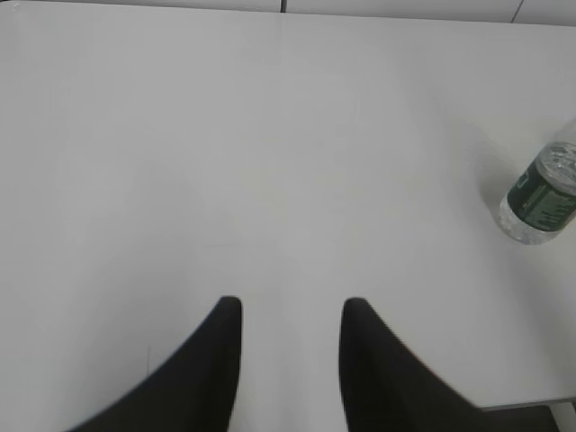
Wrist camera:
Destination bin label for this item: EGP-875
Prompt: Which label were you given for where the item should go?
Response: The label given is EGP-875.

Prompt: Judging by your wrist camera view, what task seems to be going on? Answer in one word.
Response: Grasping

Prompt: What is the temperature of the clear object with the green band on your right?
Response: I can't tell its temperature from a photo.

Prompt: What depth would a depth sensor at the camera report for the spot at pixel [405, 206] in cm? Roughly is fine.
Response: 45

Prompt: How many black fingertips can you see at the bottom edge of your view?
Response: There are two black fingertips.

